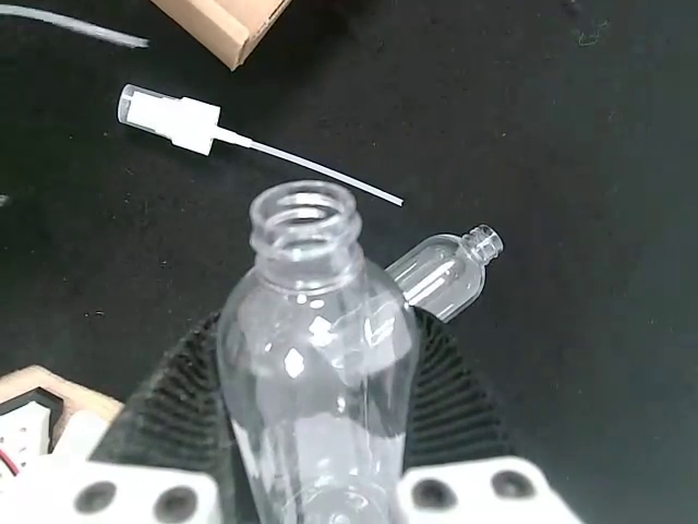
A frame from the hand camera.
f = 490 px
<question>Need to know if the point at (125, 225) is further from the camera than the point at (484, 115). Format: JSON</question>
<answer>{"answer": false}</answer>
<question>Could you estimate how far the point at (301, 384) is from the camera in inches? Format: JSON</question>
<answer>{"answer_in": 4.1}</answer>
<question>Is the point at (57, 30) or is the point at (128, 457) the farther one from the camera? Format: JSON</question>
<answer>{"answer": "point at (57, 30)"}</answer>
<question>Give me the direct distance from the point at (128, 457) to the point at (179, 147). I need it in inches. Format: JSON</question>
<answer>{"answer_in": 7.2}</answer>
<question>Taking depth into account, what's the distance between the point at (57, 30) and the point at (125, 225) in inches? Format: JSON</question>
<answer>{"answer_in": 3.5}</answer>
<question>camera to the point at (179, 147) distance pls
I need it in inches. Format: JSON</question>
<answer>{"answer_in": 9.4}</answer>
